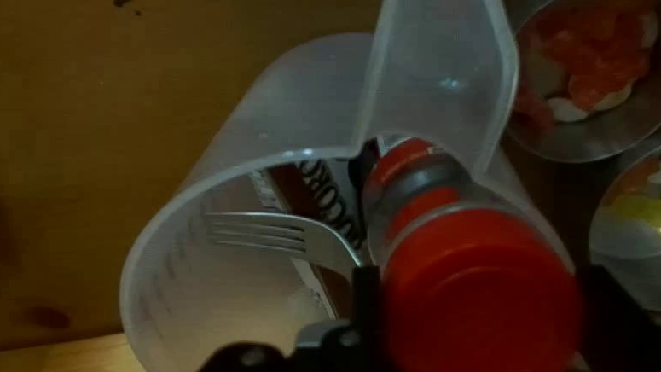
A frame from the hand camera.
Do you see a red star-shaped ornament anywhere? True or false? False.
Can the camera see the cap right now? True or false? True.
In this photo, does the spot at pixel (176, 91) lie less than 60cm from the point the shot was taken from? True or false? True.
